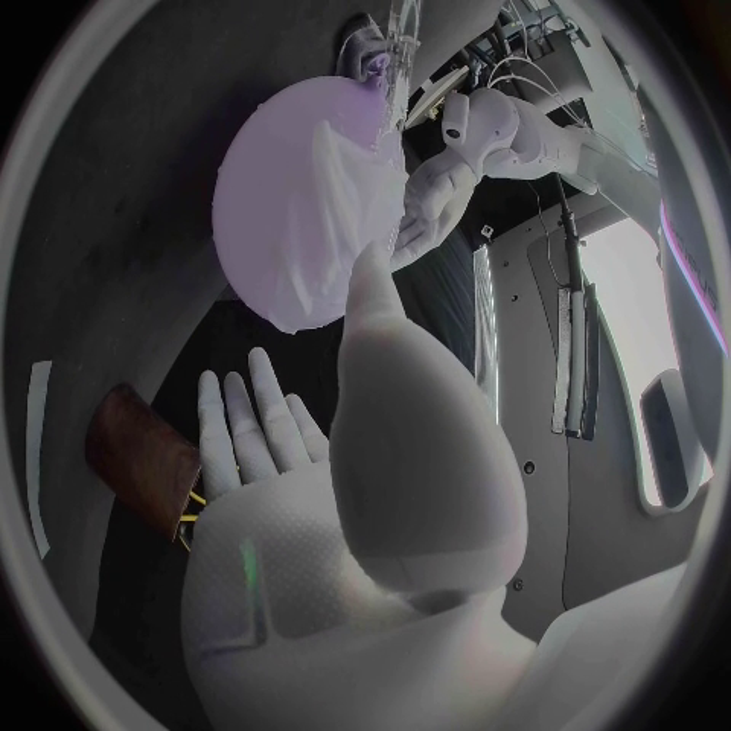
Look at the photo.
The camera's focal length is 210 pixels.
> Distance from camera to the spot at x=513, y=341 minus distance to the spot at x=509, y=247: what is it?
approximately -0.48 m
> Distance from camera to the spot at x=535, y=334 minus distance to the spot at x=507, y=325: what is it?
approximately -0.28 m
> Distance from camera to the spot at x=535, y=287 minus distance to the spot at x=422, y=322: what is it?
approximately 0.27 m
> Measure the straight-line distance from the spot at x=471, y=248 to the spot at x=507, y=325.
approximately 1.42 m
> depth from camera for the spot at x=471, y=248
approximately 2.58 m
